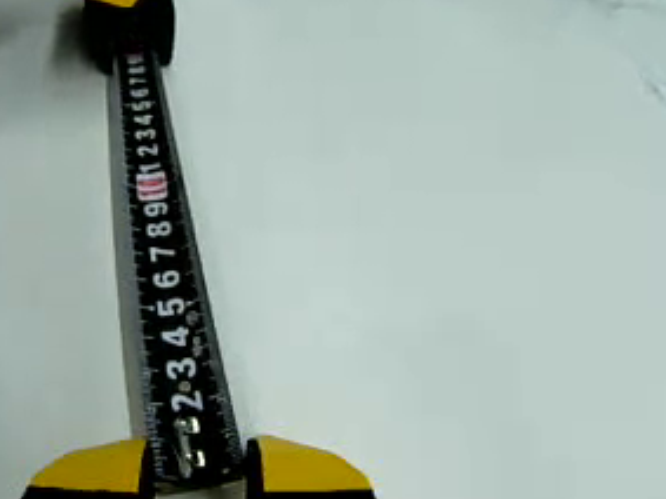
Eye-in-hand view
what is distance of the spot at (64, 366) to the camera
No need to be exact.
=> Looks like 13 centimeters.
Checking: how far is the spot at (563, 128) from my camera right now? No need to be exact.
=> Looks like 24 centimeters.
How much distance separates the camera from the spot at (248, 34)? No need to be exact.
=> Roughly 26 centimeters.
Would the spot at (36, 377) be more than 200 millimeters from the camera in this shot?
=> no
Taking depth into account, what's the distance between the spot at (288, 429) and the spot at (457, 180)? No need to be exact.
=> Straight line: 12 centimeters.
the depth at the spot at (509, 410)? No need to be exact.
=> Its depth is about 15 centimeters.
